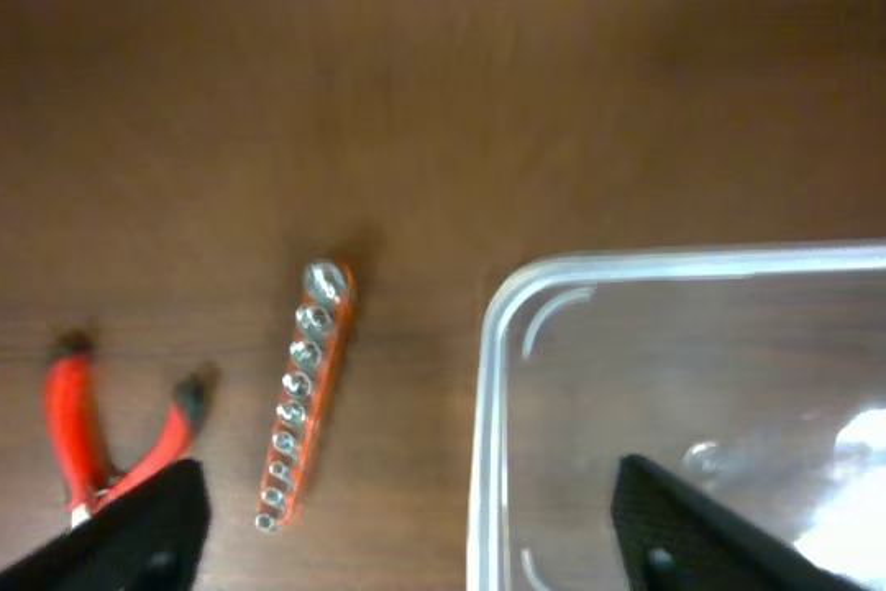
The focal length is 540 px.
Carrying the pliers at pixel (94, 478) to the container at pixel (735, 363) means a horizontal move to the right in the frame.
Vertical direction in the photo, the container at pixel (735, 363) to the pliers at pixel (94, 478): down.
